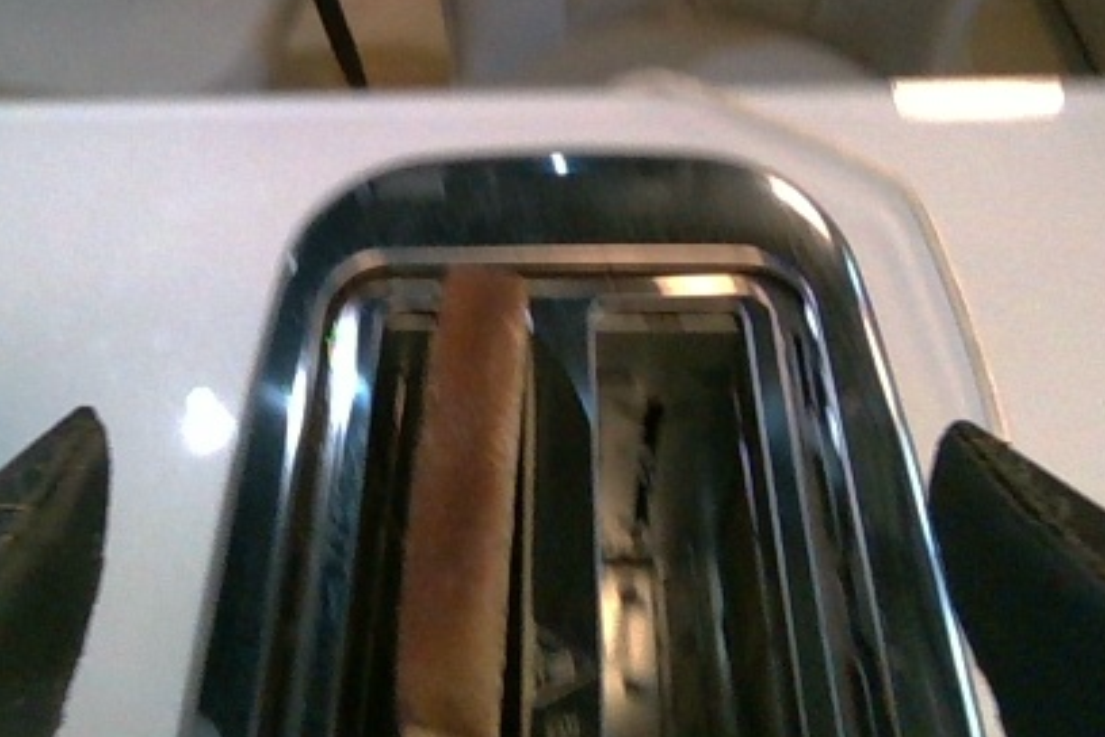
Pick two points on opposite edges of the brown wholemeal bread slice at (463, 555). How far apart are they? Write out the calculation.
Actual size ~ 1.9 cm
Edge pixels: (405, 551), (511, 559)
Size in pixels = sqrt((511 - 405)**2 + (559 - 551)**2) = 106 px
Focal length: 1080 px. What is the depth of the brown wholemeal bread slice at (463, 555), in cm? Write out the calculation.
Distance = focal length * actual size / size in pixels = 1080 * 1.9 / 106 = 19.4 cm
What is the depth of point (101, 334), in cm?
51.3
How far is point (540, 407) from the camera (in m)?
0.249
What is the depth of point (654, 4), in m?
1.045
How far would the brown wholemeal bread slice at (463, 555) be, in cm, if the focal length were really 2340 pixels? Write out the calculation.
Distance = focal length * actual size / size in pixels = 2340 * 1.9 / 106 = 41.9 cm
